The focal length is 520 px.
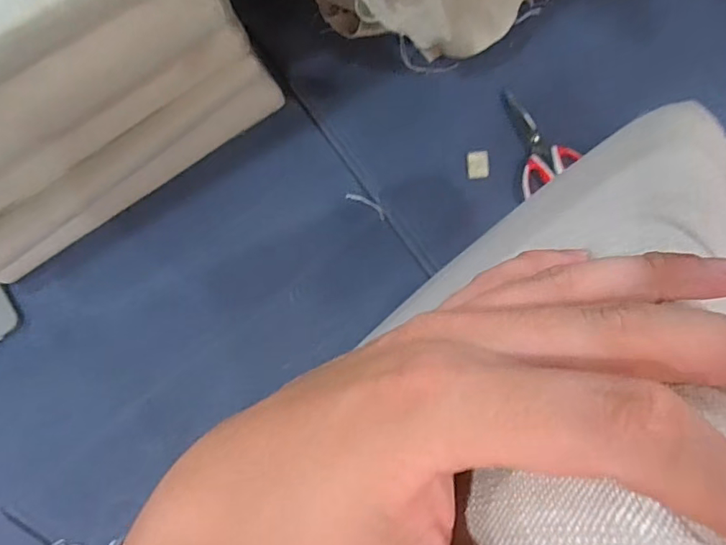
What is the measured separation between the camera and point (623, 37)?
727mm

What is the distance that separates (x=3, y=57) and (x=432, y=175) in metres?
0.480

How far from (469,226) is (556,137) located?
183 millimetres

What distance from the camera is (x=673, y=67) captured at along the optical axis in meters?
0.724

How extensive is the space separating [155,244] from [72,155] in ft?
0.584

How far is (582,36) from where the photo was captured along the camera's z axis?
722mm

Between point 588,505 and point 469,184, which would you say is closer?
point 588,505

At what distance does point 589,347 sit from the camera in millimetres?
131

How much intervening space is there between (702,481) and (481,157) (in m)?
0.625

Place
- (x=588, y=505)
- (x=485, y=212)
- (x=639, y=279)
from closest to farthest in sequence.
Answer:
(x=588, y=505), (x=639, y=279), (x=485, y=212)

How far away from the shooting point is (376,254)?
689mm

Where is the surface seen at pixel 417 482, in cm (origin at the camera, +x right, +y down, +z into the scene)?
(1.3, 5.1, 12.6)

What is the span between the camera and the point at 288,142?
2.389 feet

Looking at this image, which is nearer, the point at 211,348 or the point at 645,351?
the point at 645,351

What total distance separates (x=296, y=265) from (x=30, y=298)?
0.362m

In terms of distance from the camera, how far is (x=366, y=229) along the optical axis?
0.696 meters

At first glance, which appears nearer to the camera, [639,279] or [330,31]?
[639,279]

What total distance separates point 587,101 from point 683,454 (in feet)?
2.390

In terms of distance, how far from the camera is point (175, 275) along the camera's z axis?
0.706 metres

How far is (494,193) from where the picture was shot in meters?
0.676

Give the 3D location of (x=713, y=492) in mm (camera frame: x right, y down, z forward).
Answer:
(66, 41, 96)

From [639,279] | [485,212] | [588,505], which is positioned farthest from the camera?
[485,212]

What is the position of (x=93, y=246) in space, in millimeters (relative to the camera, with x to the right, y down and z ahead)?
(-371, -36, 709)
